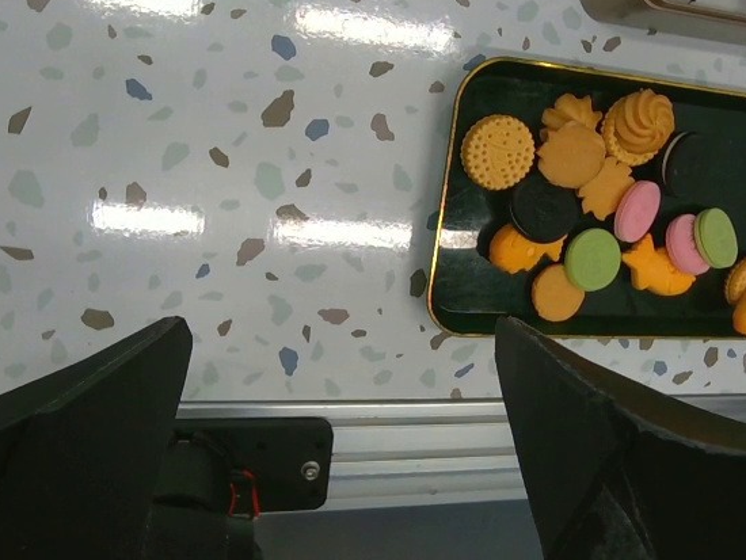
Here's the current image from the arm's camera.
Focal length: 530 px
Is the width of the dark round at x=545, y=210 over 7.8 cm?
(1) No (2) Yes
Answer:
1
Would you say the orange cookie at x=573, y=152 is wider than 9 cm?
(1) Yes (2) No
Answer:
2
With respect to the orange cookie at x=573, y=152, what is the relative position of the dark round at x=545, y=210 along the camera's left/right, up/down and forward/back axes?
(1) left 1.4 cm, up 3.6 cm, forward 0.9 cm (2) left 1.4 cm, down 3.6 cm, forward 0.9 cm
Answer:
2
